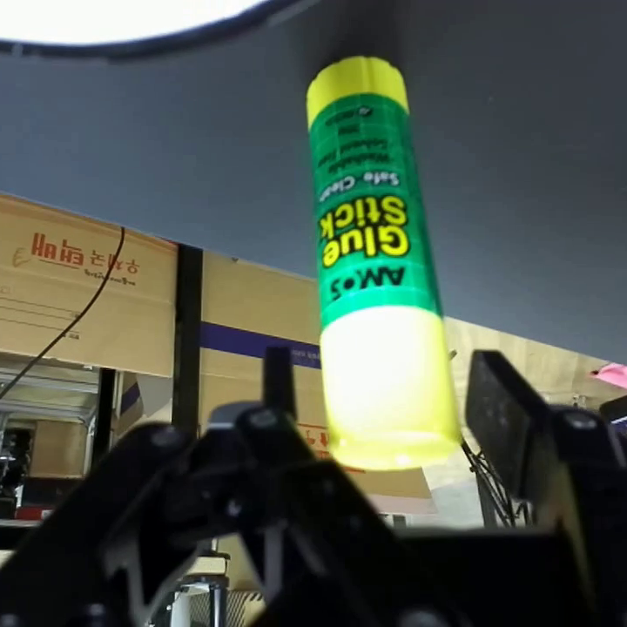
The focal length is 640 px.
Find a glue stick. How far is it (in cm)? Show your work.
Location: (384, 351)
Edge pixels: (319, 268), (430, 257)
Apparent span = sqrt((430 - 319)^2 + (268 - 257)^2) = 112 px
Physical span ≈ 2.9 cm
Depth = focal length * physical span / apparent span = 640 * 2.9 / 112 = 16.6 cm
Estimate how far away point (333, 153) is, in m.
0.18
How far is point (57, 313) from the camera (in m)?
1.20
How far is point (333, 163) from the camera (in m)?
0.18
